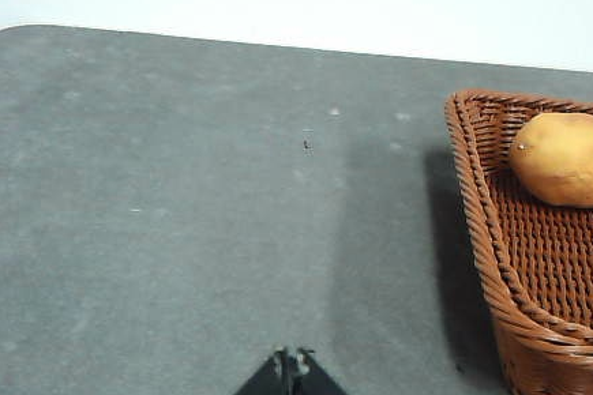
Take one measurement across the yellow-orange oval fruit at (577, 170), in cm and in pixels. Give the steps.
Real size: about 6.0 cm
Edges: (577, 113), (577, 207)
Apparent size = 207 - 113 = 94 px
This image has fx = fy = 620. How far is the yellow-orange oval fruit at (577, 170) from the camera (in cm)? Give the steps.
Distance from the camera = focal length * real size / apparent size = 620 * 6.0 / 94 = 39.6 cm
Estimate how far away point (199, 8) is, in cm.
70.2
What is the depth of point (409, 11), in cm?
70.3
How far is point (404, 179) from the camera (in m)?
0.461
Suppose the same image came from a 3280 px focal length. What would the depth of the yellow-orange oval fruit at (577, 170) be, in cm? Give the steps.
Distance from the camera = focal length * real size / apparent size = 3280 * 6.0 / 94 = 209.4 cm
